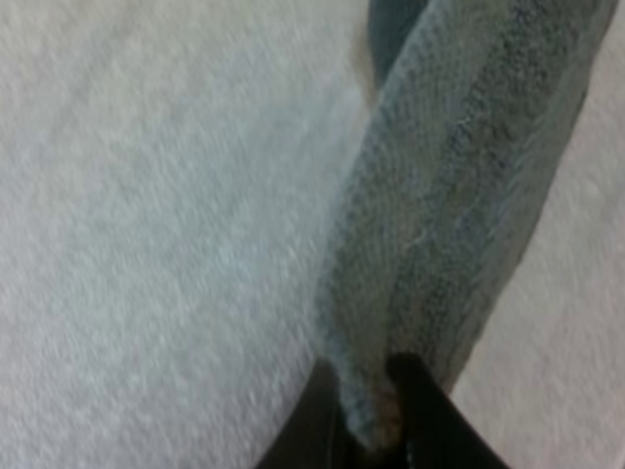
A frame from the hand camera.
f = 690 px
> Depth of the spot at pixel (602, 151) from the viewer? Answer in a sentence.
The spot at pixel (602, 151) is at a depth of 15.7 inches.
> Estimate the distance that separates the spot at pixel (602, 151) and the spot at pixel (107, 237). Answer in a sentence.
The spot at pixel (602, 151) and the spot at pixel (107, 237) sit about 11.7 inches from each other.
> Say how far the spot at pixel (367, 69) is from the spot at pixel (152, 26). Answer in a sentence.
The vector from the spot at pixel (367, 69) to the spot at pixel (152, 26) has a length of 5.7 inches.
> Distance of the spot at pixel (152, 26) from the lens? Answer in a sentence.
The spot at pixel (152, 26) lies at roughly 18.0 inches from the camera.
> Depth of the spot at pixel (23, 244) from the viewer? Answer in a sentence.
The distance between the camera and the spot at pixel (23, 244) comes out to 17.0 inches.
